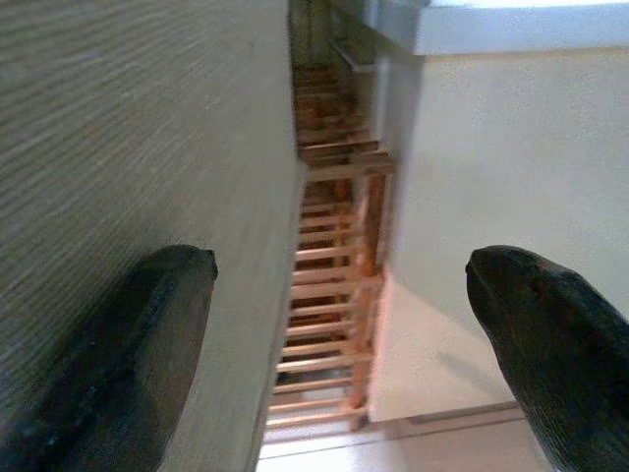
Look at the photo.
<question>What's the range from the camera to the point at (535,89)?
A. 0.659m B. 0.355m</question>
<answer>B</answer>
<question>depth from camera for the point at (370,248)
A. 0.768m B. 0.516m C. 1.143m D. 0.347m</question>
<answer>B</answer>
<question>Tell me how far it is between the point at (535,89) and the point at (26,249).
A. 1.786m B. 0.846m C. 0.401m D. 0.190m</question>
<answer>C</answer>
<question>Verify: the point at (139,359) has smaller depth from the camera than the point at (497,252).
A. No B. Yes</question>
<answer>B</answer>
